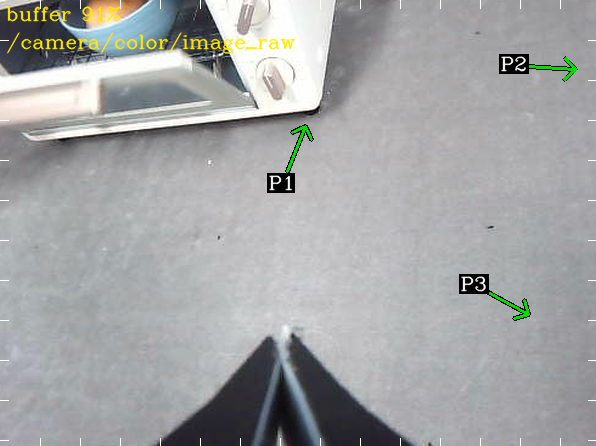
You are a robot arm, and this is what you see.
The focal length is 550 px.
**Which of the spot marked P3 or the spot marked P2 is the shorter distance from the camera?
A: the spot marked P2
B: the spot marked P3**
B

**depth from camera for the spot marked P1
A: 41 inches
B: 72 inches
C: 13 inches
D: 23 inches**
D

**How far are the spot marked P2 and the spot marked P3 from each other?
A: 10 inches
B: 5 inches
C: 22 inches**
A

